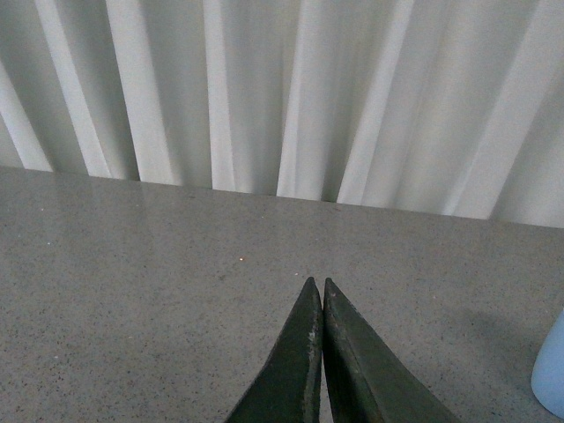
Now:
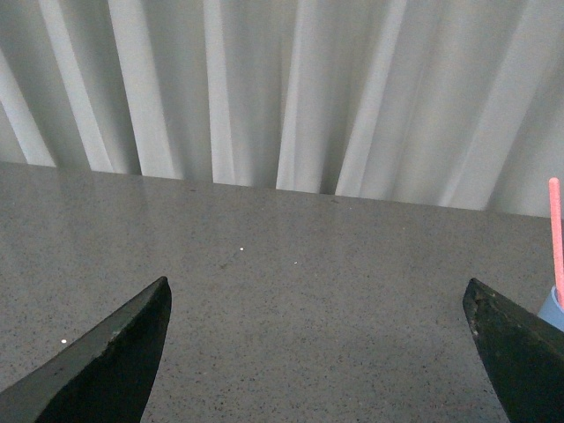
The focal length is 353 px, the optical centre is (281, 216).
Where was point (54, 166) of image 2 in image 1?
[50, 170]
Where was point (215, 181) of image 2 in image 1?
[215, 187]
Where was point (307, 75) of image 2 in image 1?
[309, 81]
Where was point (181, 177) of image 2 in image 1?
[179, 183]
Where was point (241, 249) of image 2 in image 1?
[241, 260]
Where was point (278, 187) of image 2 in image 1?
[279, 194]
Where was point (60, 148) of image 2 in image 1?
[57, 152]
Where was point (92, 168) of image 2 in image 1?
[90, 173]
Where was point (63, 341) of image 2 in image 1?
[56, 357]
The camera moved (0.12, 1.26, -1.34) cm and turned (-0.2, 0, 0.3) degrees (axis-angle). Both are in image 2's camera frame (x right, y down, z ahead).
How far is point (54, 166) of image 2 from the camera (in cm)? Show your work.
In image 1: (50, 170)
Lens distortion: small
With the camera's turn undone = (50, 170) rotated by (0.2, 0, -0.3) degrees = (50, 170)
Shift in x = 50 - 54 = -4 px, too small to triangulate
Depth: about 78.6 cm
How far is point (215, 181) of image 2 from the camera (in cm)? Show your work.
In image 1: (215, 187)
Lens distortion: small
With the camera's turn undone = (215, 187) rotated by (0.2, 0, -0.3) degrees = (215, 186)
Shift in y = 186 - 181 = 5 px, too small to triangulate
Depth: about 73.0 cm
